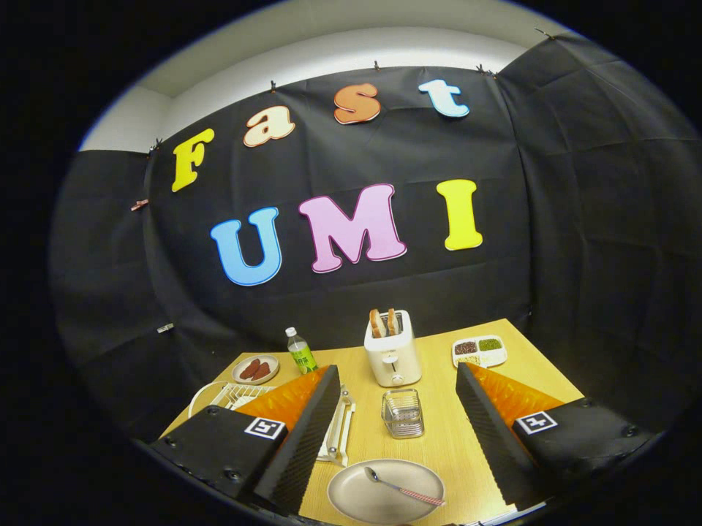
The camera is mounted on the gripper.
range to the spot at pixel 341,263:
33.7 inches
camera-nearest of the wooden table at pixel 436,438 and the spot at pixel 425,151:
The wooden table at pixel 436,438
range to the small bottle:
24.7 inches
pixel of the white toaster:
393,350
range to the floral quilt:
Floral quilt not visible
